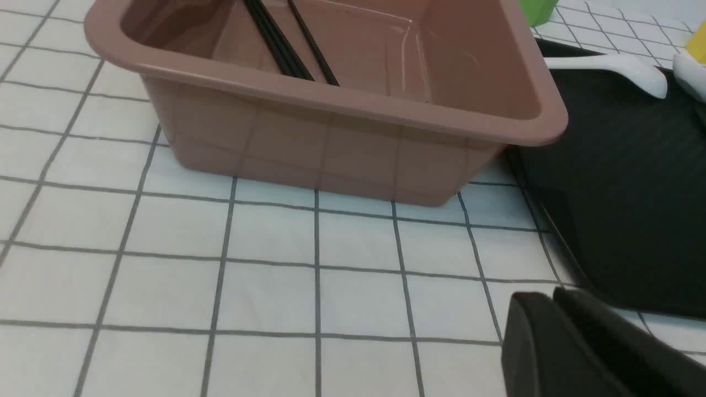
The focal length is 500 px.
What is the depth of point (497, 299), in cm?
27.5
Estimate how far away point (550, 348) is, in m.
0.092
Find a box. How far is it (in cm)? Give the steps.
Position in the image: (342, 149)
Edge pixels: (152, 103), (563, 103)
Span in the image = 563 - 152 = 411 px
Actual span ≈ 20.4 cm
Depth = focal length · actual span / span in the image = 500 · 20.4 / 411 = 24.8 cm
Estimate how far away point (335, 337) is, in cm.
23.8
